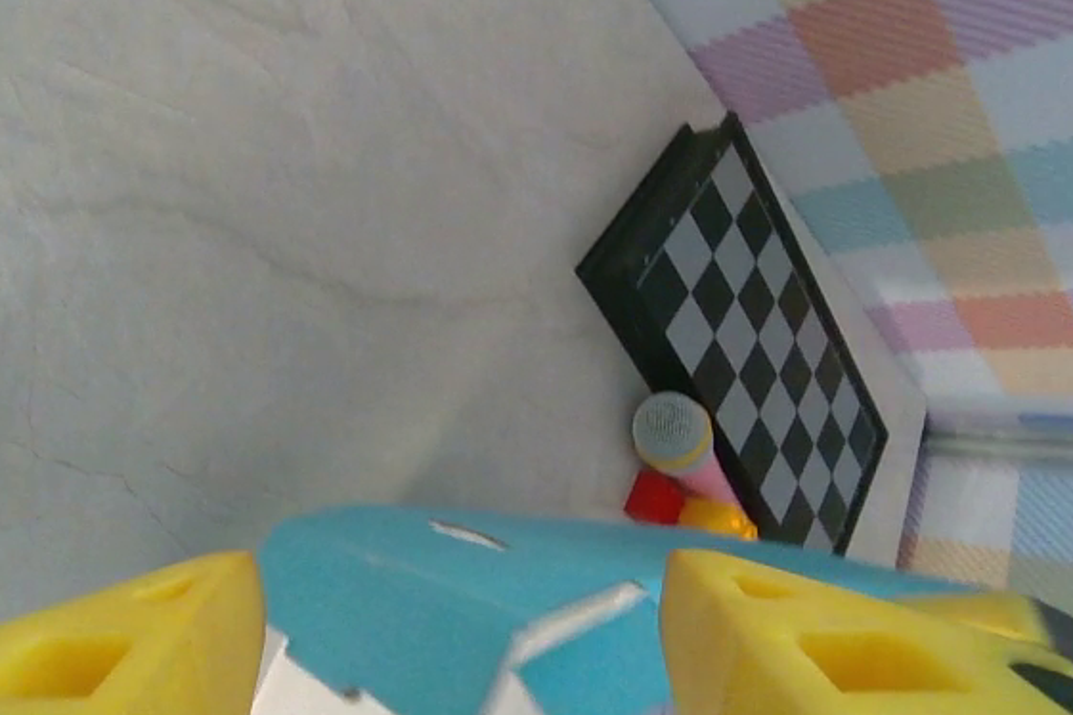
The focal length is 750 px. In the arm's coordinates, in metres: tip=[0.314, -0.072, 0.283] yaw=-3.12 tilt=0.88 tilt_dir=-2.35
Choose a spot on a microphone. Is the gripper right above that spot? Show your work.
Microphone: pixel (672, 429)
Spot straight below the gripper: (14, 458)
Gap right in the image ~ 0.366 m
Gap up in the image ~ -0.001 m
Image right, in the arm's axes = (cos(yaw), sin(yaw)) = (cos(-3.12), sin(-3.12)) = (-1.000, -0.022)
Image up, in the arm's axes = (-sin(yaw), cos(yaw)) = (0.022, -1.000)
Move = gap right * image right + gap up * image up = 0.366 * (-1.000, -0.022) + (-0.001) * (0.022, -1.000) = (-0.366, -0.007) m
Target = tip + move = (0.314, -0.072) + (-0.366, -0.007) = (-0.052, -0.079) m
Distance to move = sqrt((-0.366)**2 + (-0.007)**2) = 0.366 m
Lined up (within 0.02 m)? 0.366 >= 0.02, so no
